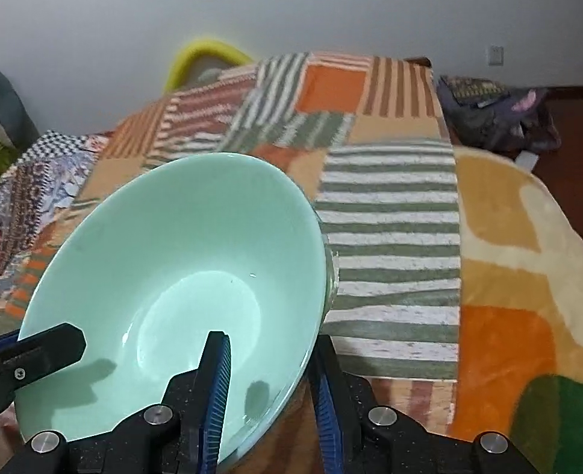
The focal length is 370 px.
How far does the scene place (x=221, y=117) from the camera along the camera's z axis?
638 millimetres

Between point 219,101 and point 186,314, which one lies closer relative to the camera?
point 186,314

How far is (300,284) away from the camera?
5.15 inches

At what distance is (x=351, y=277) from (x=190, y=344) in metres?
0.15

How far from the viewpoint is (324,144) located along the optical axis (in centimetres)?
46.0

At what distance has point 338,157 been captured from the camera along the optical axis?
0.38m

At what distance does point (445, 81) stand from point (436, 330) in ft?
4.64

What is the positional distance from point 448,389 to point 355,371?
0.06m

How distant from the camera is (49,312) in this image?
0.501 ft

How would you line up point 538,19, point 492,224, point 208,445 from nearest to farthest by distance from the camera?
point 208,445
point 492,224
point 538,19

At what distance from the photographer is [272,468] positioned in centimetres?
17.8

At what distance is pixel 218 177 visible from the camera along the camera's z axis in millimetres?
159

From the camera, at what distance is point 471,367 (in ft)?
0.65

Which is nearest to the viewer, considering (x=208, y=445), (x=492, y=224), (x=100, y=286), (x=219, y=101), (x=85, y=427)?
(x=208, y=445)

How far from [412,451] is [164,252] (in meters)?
0.15

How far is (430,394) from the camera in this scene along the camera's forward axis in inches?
7.62

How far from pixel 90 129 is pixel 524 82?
2130 mm

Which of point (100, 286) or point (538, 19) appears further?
point (538, 19)

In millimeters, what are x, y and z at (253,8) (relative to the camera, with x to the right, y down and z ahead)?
(-133, -892, 1253)

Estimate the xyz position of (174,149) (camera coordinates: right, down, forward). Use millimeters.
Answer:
(-199, -152, 604)

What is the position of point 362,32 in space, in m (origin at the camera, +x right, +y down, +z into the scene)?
(0.300, -0.836, 1.341)

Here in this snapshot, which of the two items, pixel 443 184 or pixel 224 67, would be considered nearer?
pixel 443 184

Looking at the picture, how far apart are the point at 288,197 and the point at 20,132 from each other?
70.42 inches
